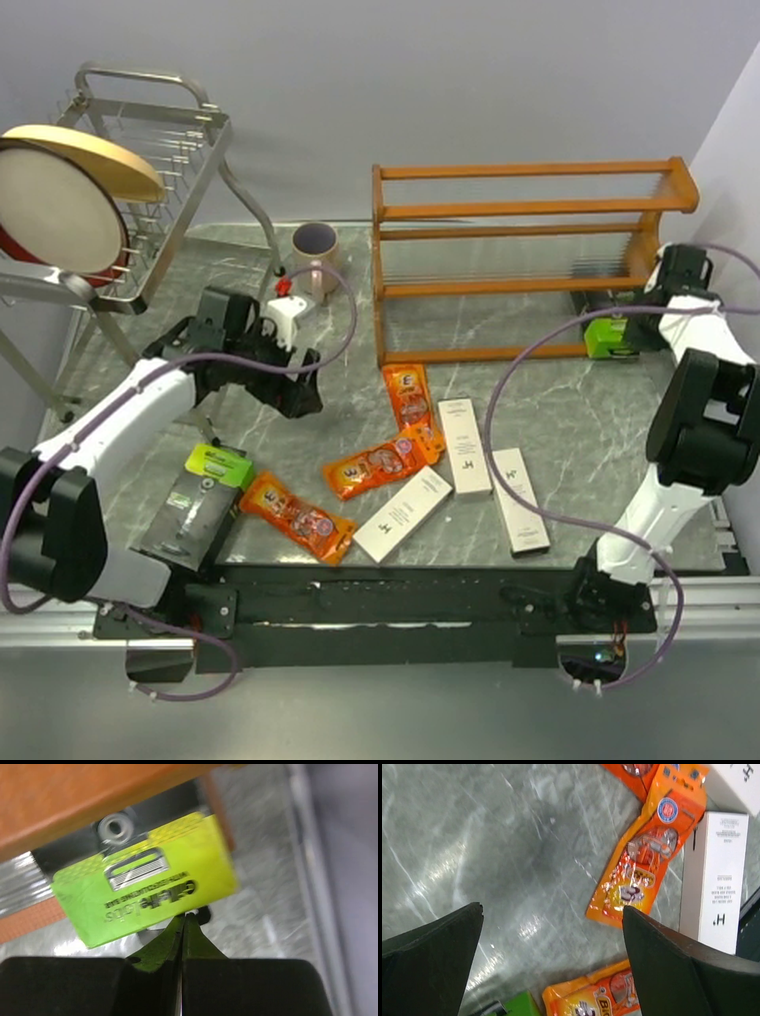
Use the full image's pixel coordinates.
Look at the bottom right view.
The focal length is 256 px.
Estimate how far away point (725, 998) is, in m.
0.056
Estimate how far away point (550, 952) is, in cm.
27.9
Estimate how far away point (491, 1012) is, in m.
0.237
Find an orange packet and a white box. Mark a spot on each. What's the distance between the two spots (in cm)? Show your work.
Orange packet: pixel (642, 865), depth ≈ 27.5 cm
White box: pixel (715, 880), depth ≈ 28.4 cm
Difference in the image plane ≈ 8.7 cm
Depth difference = 28.4 - 27.5 = 0.9 cm
Total distance = √(difference in the image plane² + depth difference²) = √(8.7² + 0.9²) = 8.7 cm
